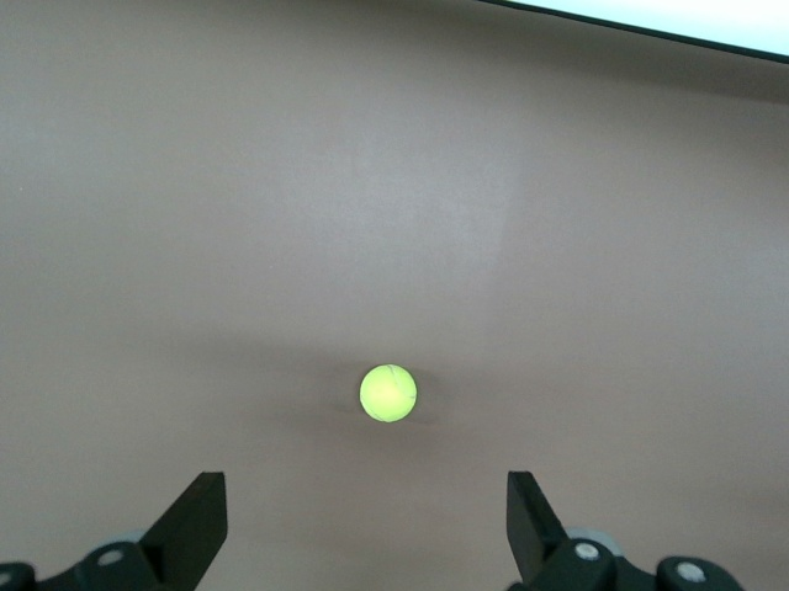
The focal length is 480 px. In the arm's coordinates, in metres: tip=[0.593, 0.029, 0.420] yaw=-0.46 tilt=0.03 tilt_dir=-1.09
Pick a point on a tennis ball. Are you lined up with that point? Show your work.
Tennis ball: at (387, 393)
Where the gripper would land: (383, 316)
Offset right in the picture: about 0.004 m
Offset up in the picture: about -0.081 m
Picture right, in the arm's axes = (cos(yaw), sin(yaw)) = (cos(-0.46), sin(-0.46)) = (0.896, -0.444)
Picture up, in the arm's axes = (-sin(yaw), cos(yaw)) = (0.444, 0.896)
Move = offset right * picture right + offset up * picture up = 0.004 * (0.896, -0.444) + (-0.081) * (0.444, 0.896) = (-0.032, -0.074) m
Target = tip + move = (0.593, 0.029) + (-0.032, -0.074) = (0.561, -0.045) m
Distance to move = sqrt((-0.032)^2 + (-0.074)^2) = 0.081 m
Lined up (within 0.02 m)? 0.081 >= 0.02, so no
